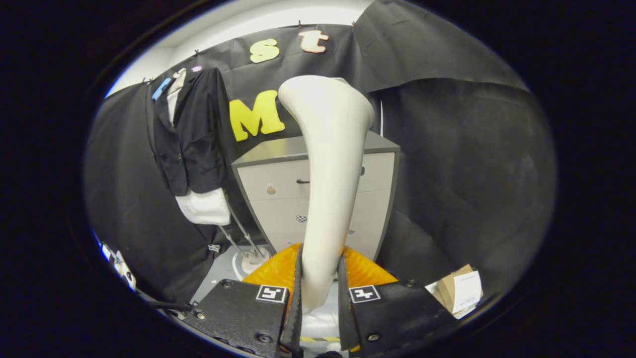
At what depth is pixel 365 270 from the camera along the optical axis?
0.295ft

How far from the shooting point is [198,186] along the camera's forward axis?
300 millimetres

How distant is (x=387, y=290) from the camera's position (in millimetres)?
57

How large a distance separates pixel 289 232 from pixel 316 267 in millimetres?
284

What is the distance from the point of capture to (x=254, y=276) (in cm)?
7.8

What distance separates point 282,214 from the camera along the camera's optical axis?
0.335 meters

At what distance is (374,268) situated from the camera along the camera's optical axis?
0.091 meters

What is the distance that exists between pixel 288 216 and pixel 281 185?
83 mm

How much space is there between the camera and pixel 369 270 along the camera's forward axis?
8.9 centimetres

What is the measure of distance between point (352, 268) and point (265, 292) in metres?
0.062

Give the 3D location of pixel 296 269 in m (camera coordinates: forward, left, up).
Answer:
(0.091, 0.018, -0.068)

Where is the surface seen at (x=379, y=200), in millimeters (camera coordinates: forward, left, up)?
(354, -132, -50)

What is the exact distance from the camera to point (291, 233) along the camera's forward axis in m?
0.362

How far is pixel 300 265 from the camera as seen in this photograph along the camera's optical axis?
10.0cm

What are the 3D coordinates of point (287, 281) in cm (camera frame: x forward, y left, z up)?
(7.8, 2.2, -7.1)
